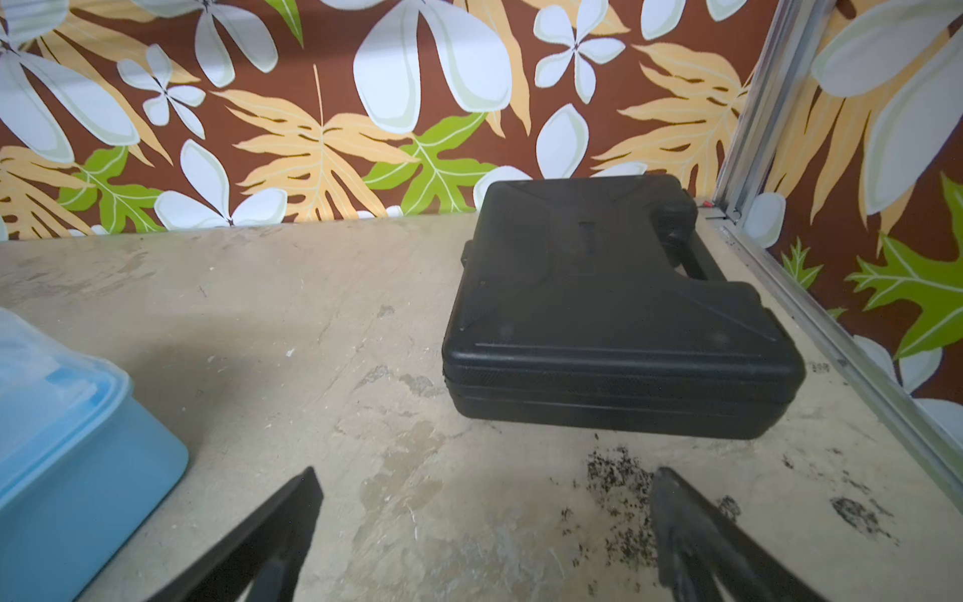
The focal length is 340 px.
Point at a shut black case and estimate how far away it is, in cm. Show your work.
Location: (600, 313)
Opposite edges: (458, 287), (773, 313)
Size in pixels = sqrt((773 - 458)^2 + (313 - 287)^2) = 316 px
Physical size: about 18.4 cm
Distance from the camera = focal length * physical size / size in pixels = 340 * 18.4 / 316 = 19.8 cm
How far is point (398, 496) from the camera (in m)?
0.199
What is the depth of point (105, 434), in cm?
17.8
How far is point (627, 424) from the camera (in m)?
0.202
